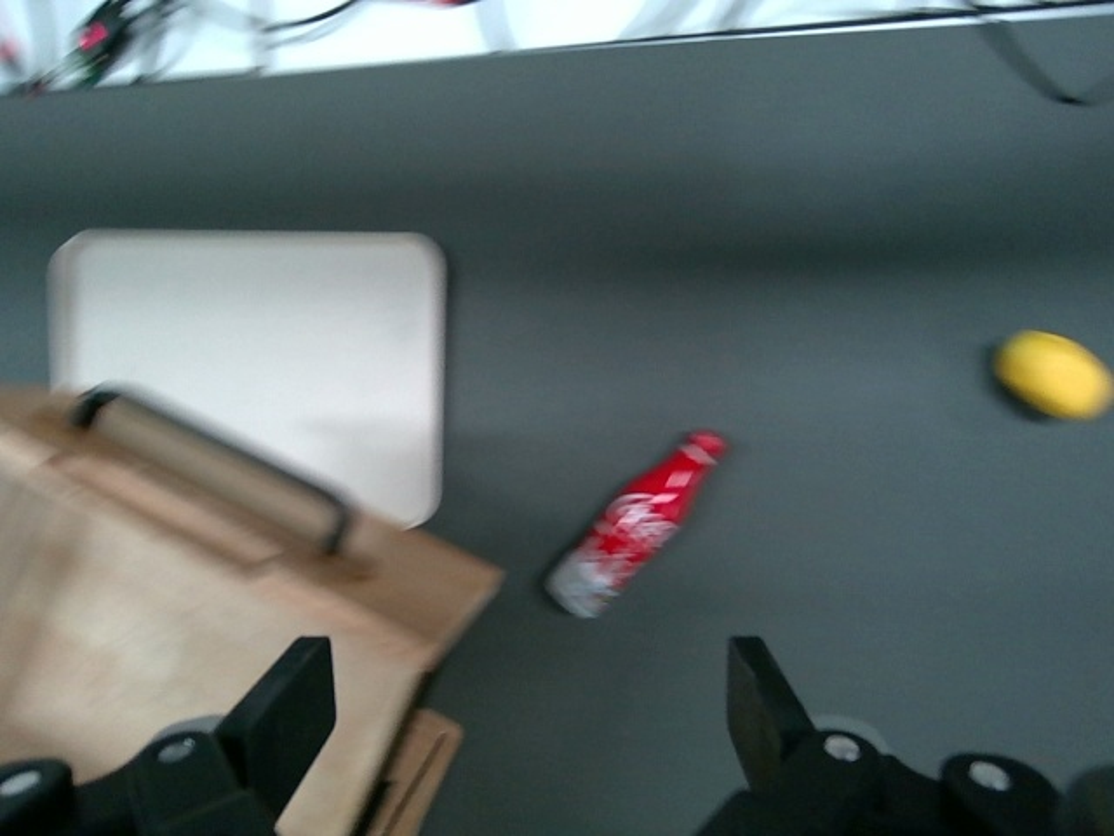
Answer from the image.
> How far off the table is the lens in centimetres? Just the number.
60.0
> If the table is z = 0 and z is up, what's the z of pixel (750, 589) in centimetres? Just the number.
0.0
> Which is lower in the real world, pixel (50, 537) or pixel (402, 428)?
pixel (402, 428)
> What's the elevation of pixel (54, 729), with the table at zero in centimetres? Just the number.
22.8
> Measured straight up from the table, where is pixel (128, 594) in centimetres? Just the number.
24.5
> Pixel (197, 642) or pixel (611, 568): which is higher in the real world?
pixel (197, 642)
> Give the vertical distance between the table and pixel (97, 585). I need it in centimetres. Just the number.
24.3
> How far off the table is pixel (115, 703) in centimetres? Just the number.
23.2
